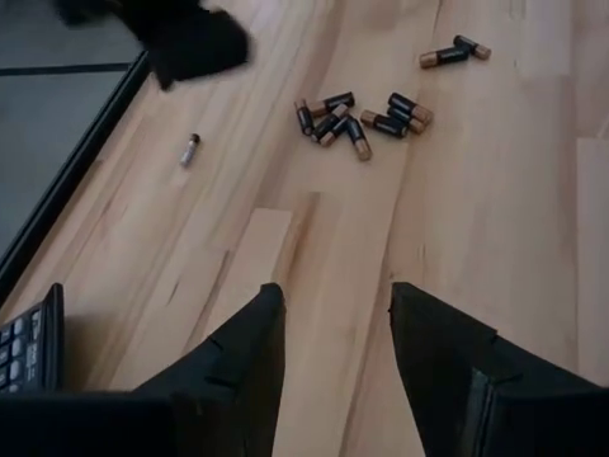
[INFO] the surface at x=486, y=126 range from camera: 38.6 centimeters
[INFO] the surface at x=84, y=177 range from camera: 50.5 centimeters
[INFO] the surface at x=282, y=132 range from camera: 45.2 centimeters
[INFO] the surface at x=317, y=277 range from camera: 35.0 centimeters
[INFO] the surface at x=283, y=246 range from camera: 37.6 centimeters
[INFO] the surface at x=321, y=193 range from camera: 39.5 centimeters
